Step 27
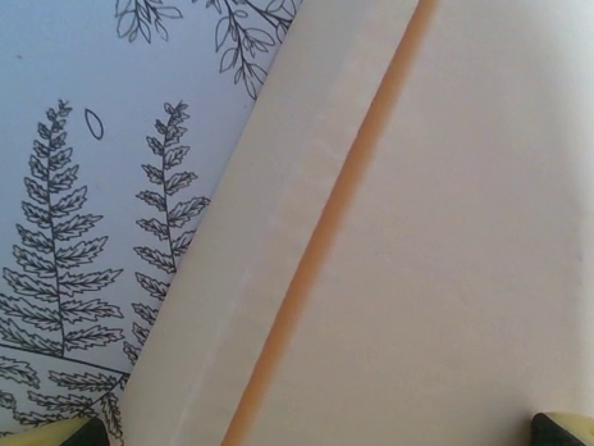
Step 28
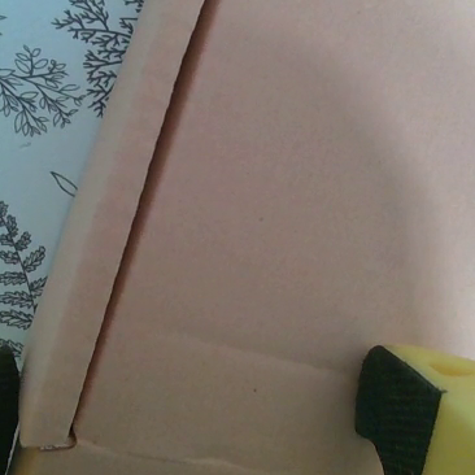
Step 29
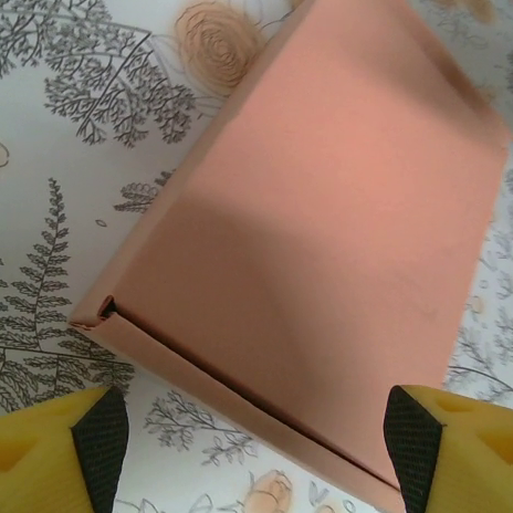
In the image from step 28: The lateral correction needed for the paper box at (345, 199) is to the right.
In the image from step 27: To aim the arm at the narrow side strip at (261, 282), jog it 0.7 centimetres left and 4.0 centimetres up.
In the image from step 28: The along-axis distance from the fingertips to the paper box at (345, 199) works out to 1.8 centimetres.
